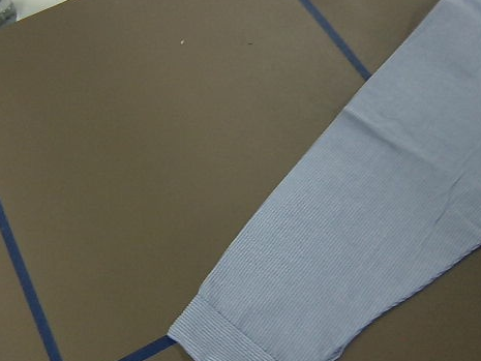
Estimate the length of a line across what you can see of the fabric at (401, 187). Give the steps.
Real size: about 16.0 cm
Edge pixels: (332, 124), (471, 250)
Size in the image = sqrt((471 - 332)^2 + (250 - 124)^2) = 188 px
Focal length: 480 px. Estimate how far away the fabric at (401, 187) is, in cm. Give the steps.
Distance from the camera = focal length * real size / size in the image = 480 * 16.0 / 188 = 40.9 cm
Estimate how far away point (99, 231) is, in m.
0.44
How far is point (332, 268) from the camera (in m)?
0.41
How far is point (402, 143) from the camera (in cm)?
44.2
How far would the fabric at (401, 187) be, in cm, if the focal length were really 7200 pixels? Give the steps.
Distance from the camera = focal length * real size / size in the image = 7200 * 16.0 / 188 = 612.8 cm
